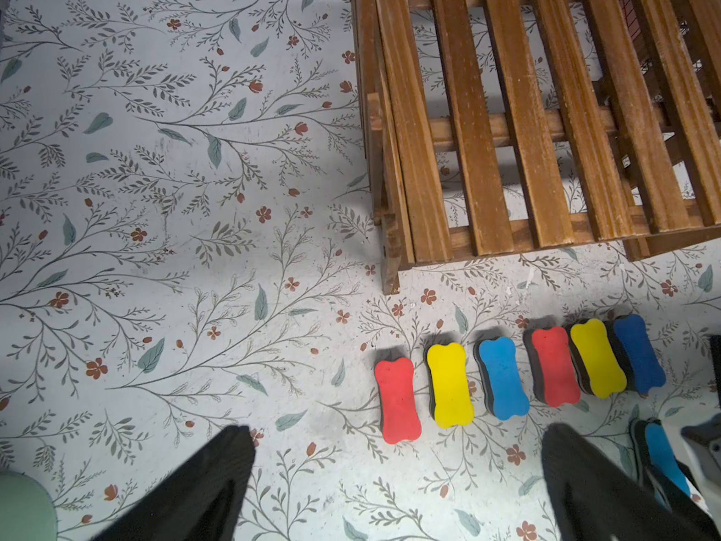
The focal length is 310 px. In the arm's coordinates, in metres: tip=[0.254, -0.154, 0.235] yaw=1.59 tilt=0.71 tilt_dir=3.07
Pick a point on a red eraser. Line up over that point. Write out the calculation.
Red eraser: pixel (394, 373)
Spot straight below the gripper: (377, 377)
Gap right in the image ~ 0.016 m
Gap up in the image ~ 0.003 m
Image right, in the arm's axes = (cos(yaw), sin(yaw)) = (cos(1.59), sin(1.59)) = (-0.019, 1.000)
Image up, in the arm's axes = (-sin(yaw), cos(yaw)) = (-1.000, -0.019)
Move = gap right * image right + gap up * image up = 0.016 * (-0.019, 1.000) + 0.003 * (-1.000, -0.019) = (-0.003, 0.016) m
Target = tip + move = (0.254, -0.154) + (-0.003, 0.016) = (0.251, -0.138) m
Distance to move = sqrt((-0.003)**2 + 0.016**2) = 0.016 m
Lined up before moving (within 0.02 m)? 0.016 < 0.02, so yes
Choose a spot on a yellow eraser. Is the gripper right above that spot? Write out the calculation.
Yellow eraser: pixel (446, 358)
Spot straight below the gripper: (377, 377)
Gap right in the image ~ 0.066 m
Gap up in the image ~ 0.015 m
Image right, in the arm's axes = (cos(yaw), sin(yaw)) = (cos(1.59), sin(1.59)) = (-0.019, 1.000)
Image up, in the arm's axes = (-sin(yaw), cos(yaw)) = (-1.000, -0.019)
Move = gap right * image right + gap up * image up = 0.066 * (-0.019, 1.000) + 0.015 * (-1.000, -0.019) = (-0.016, 0.066) m
Target = tip + move = (0.254, -0.154) + (-0.016, 0.066) = (0.238, -0.088) m
Distance to move = sqrt((-0.016)**2 + 0.066**2) = 0.068 m
Lined up (within 0.02 m)? 0.068 >= 0.02, so no
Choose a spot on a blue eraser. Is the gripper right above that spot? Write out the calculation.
Blue eraser: pixel (507, 402)
Spot straight below the gripper: (377, 377)
Gap right in the image ~ 0.125 m
Gap up in the image ~ -0.023 m
Image right, in the arm's axes = (cos(yaw), sin(yaw)) = (cos(1.59), sin(1.59)) = (-0.019, 1.000)
Image up, in the arm's axes = (-sin(yaw), cos(yaw)) = (-1.000, -0.019)
Move = gap right * image right + gap up * image up = 0.125 * (-0.019, 1.000) + (-0.023) * (-1.000, -0.019) = (0.021, 0.125) m
Target = tip + move = (0.254, -0.154) + (0.021, 0.125) = (0.275, -0.029) m
Distance to move = sqrt(0.021**2 + 0.125**2) = 0.127 m
Lined up (within 0.02 m)? 0.127 >= 0.02, so no
